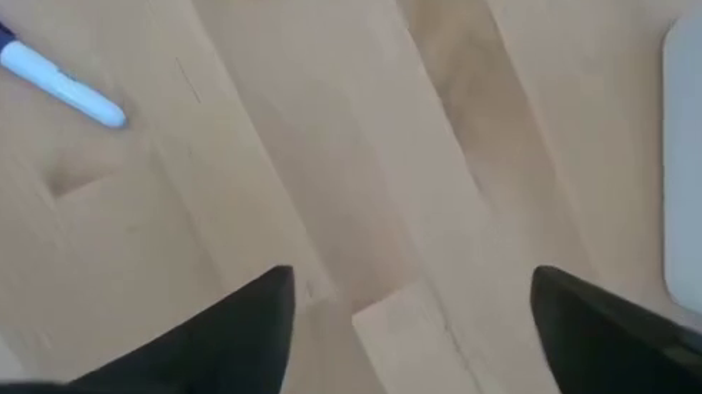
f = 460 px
Of the purple-capped marker at (26, 57) and the surface at (652, 233), the camera is closer to the purple-capped marker at (26, 57).
The distance from the camera to the surface at (541, 102) comes out to 25.6 cm.
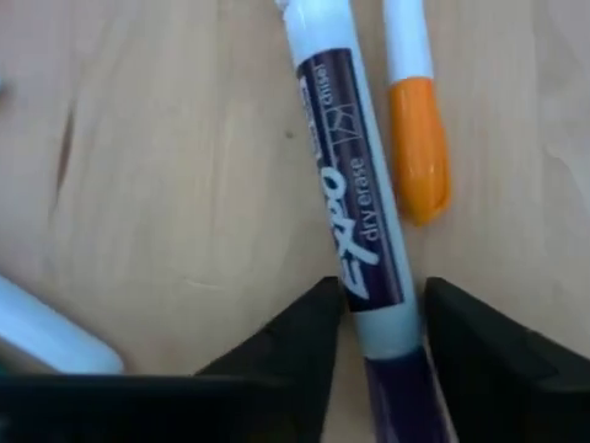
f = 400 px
Of the surface at (248, 33) and the purple marker at (347, 185), the camera is closer to the purple marker at (347, 185).
The distance from the camera to the surface at (455, 332) comes out to 7.5 cm.
